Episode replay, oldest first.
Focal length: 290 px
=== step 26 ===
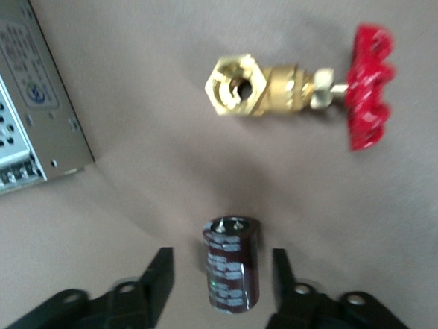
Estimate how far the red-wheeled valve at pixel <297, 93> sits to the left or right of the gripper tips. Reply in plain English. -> 0.035 m to the right or so.
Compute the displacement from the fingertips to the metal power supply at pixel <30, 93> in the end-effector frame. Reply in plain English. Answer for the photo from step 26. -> The move is 0.097 m to the left, 0.099 m up and 0.010 m back.
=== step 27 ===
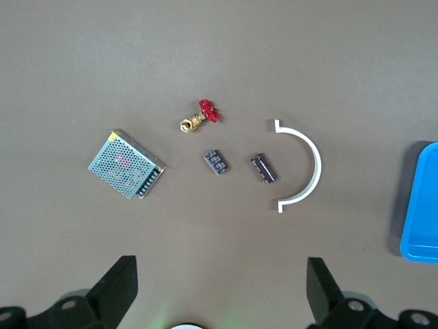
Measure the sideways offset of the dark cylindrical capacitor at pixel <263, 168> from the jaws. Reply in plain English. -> It comes to 0.057 m to the right.
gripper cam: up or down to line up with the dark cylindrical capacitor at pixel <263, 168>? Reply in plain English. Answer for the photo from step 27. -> Nudge it up.
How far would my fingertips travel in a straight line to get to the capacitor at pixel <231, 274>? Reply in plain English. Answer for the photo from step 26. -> The capacitor at pixel <231, 274> is 0.020 m away.
